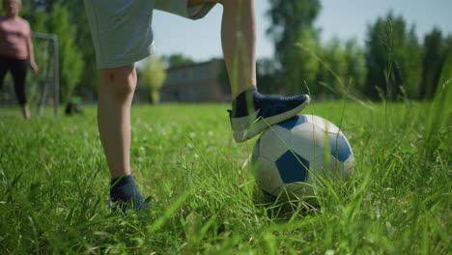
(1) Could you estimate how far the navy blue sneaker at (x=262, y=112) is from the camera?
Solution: ~81.8 centimeters
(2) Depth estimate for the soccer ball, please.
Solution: ~78.3 centimeters
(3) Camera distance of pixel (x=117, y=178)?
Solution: ~81.5 centimeters
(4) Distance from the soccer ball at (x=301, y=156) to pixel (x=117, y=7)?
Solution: ~50.3 centimeters
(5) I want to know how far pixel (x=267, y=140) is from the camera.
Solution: ~83.4 centimeters
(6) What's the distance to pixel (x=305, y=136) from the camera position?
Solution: ~80.1 centimeters
